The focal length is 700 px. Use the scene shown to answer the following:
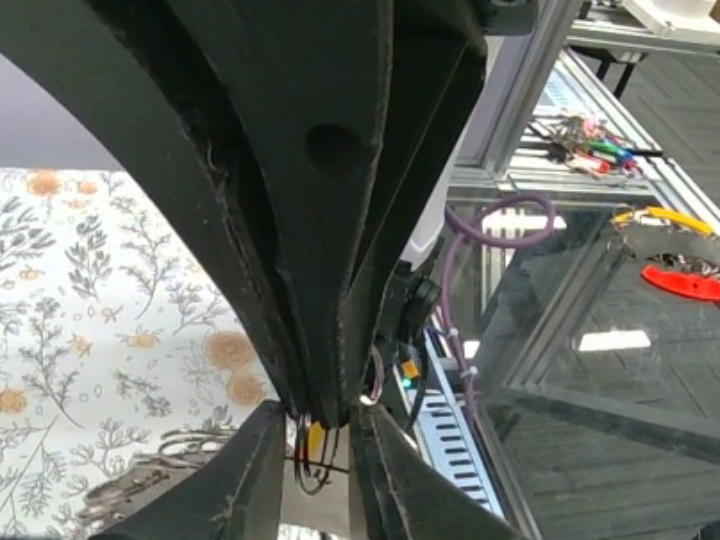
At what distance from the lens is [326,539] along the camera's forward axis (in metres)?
0.44

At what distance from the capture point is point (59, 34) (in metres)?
0.07

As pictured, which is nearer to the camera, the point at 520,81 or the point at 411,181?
the point at 411,181

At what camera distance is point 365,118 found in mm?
77

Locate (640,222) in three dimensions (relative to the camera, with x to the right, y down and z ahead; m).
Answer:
(0.313, -0.052, 0.797)

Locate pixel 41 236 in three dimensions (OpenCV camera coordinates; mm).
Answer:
(-275, -29, 592)

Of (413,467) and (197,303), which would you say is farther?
(197,303)

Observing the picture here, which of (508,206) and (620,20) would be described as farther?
(620,20)

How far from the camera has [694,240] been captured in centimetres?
79.6

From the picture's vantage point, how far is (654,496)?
53.2 cm

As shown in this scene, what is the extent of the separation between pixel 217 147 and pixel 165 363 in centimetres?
46.0

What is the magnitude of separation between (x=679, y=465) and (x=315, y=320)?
1.793 feet

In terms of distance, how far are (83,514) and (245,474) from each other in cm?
37.5

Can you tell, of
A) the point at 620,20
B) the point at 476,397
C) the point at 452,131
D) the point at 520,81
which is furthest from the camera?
the point at 620,20

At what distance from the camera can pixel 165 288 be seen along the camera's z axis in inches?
22.82

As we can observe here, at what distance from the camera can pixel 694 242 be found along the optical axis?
0.79 metres

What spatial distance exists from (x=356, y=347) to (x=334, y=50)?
0.244 feet

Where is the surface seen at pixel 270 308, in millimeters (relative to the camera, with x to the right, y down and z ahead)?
(-15, 6, 112)

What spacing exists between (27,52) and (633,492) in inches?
21.84

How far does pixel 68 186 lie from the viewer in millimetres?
650

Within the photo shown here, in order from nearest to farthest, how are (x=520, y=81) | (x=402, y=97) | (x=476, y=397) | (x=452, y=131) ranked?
1. (x=402, y=97)
2. (x=452, y=131)
3. (x=476, y=397)
4. (x=520, y=81)

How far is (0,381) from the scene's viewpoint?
473 millimetres

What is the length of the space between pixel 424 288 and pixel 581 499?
21.2 cm
